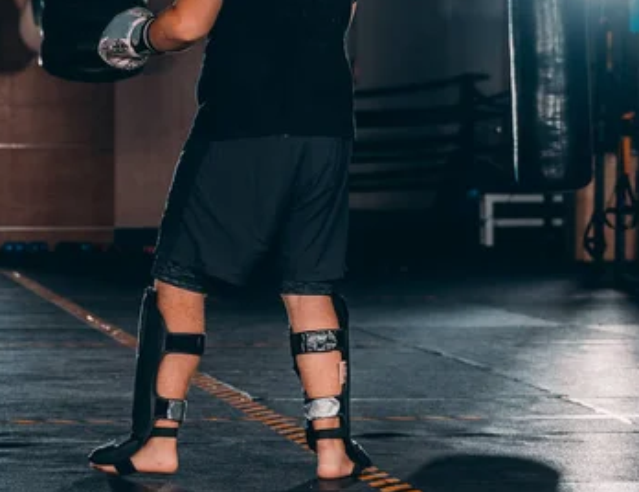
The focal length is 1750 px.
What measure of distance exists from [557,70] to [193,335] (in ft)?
4.23

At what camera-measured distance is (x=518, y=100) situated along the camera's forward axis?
502 cm

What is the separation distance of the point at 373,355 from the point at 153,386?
3392mm

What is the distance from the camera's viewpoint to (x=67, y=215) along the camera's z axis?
57.0 ft

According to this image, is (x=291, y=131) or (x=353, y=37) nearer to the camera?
(x=291, y=131)

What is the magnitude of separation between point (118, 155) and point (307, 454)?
1184cm

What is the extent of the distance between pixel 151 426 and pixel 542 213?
1206 cm

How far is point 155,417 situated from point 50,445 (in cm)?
75

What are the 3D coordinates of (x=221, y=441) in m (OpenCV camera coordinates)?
(-0.32, 0.64, 5.73)

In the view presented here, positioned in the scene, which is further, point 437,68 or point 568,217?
point 437,68

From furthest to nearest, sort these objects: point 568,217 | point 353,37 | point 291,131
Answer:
point 353,37
point 568,217
point 291,131

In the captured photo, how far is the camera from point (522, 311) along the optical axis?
10.7m

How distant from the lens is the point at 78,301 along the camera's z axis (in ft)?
37.0

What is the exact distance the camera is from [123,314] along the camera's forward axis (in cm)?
1043

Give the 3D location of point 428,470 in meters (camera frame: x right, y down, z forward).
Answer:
(0.33, 0.67, 5.23)

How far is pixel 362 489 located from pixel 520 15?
1420 mm

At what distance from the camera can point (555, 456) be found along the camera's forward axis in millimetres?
5521

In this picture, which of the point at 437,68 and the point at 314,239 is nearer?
the point at 314,239

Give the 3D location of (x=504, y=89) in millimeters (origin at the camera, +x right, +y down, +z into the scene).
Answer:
(2055, -1748, 19415)

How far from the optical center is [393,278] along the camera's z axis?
13244 mm

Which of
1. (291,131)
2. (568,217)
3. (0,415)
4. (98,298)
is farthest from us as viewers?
(568,217)

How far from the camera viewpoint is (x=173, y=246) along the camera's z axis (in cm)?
496

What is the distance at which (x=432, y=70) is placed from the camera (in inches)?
774
